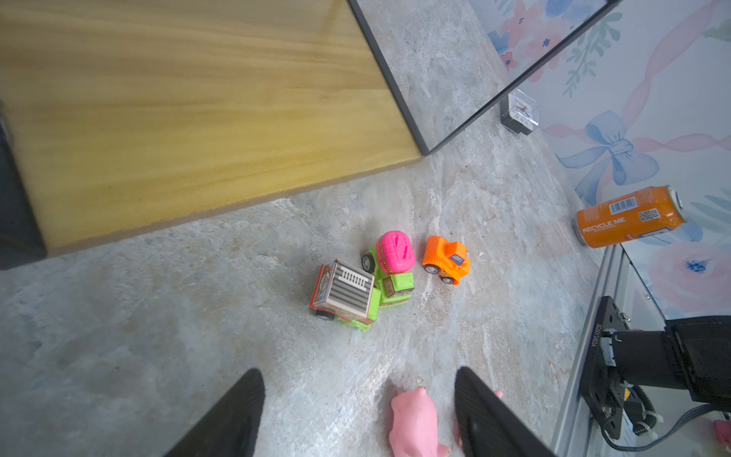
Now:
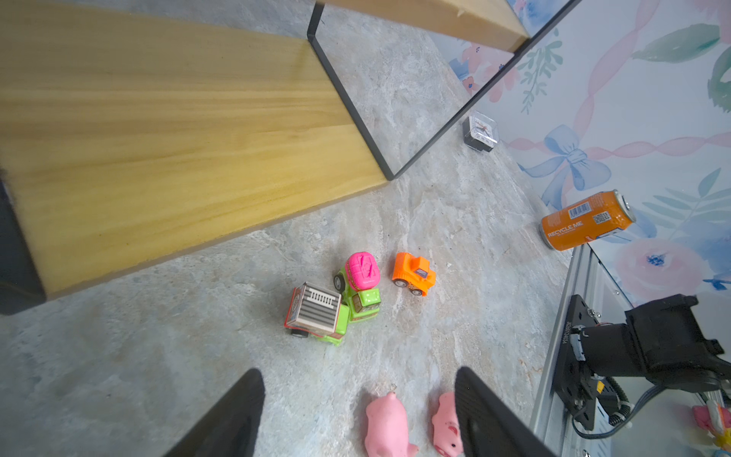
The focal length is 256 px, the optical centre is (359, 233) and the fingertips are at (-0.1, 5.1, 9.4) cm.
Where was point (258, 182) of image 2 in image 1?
[285, 144]
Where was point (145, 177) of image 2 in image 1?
[161, 126]
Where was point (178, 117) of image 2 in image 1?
[199, 61]
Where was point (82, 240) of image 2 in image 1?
[89, 191]
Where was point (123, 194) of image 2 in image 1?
[136, 142]
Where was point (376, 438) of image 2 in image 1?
[405, 435]
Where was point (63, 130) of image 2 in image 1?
[67, 61]
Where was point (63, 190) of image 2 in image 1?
[67, 131]
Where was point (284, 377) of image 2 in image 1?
[307, 361]
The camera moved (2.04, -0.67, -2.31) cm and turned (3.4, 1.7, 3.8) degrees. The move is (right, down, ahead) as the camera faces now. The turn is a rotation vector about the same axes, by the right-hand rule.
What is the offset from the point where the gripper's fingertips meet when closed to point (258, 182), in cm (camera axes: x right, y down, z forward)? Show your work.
Match in image 1: (285, 144)
Lens distortion: small, but non-square pixels can throw off triangulation
Depth ≈ 21.5 cm
Right of the camera ≈ -8.5 cm
Down from the camera ≈ -4.0 cm
Offset = (right, down, depth) − fingertips = (-8.5, -4.0, 21.5) − (-0.1, 5.1, 9.4) = (-8.4, -9.1, 12.1) cm
Would closing now pinch that exact spot? no
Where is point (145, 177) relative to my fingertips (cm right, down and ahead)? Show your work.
Match in image 1: (161, 126)
Lens distortion: small, but non-square pixels can throw off triangulation
Depth ≈ 17.4 cm
Right of the camera ≈ -14.5 cm
Down from the camera ≈ -3.6 cm
Offset = (right, down, depth) − fingertips = (-14.5, -3.6, 17.4) − (-0.1, 5.1, 9.4) = (-14.4, -8.7, 8.0) cm
Would closing now pinch that exact spot? no
